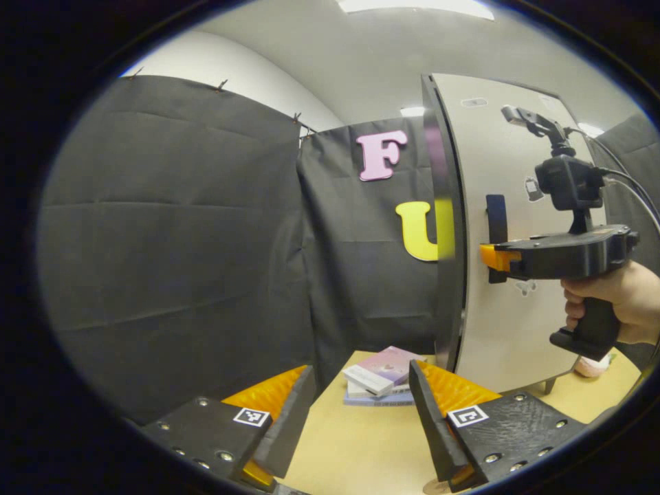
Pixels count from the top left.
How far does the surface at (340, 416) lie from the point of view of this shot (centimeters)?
Roughly 46 cm
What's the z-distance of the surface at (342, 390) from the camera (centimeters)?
Roughly 60 cm
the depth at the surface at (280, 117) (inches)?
Roughly 42 in
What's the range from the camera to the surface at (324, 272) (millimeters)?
Roughly 1057 mm
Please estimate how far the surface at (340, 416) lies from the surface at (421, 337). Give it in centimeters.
Roughly 59 cm
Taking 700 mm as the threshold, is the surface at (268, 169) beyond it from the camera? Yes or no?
Yes
